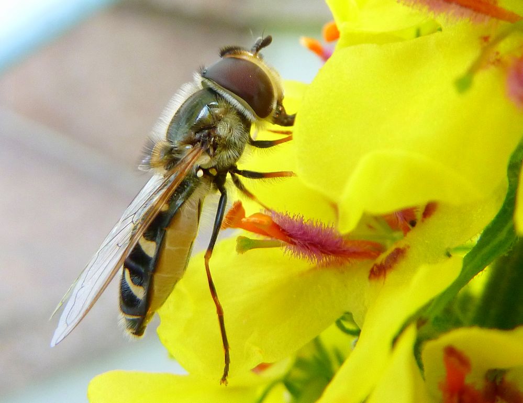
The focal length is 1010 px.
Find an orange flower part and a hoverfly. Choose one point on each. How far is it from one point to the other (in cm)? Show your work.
Orange flower part: at (299, 237), depth ≈ 3.1 cm
Hoverfly: at (184, 188), depth ≈ 3.8 cm
Difference across the image ≈ 0.4 cm
Depth difference = 3.8 - 3.1 = 0.7 cm
Total distance = √(difference across the image² + depth difference²) = √(0.4² + 0.7²) = 0.8 cm
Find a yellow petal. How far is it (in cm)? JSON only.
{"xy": [254, 308], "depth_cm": 3.2}
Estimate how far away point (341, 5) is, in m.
0.030
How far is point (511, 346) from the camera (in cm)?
2.7
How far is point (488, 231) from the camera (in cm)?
2.8
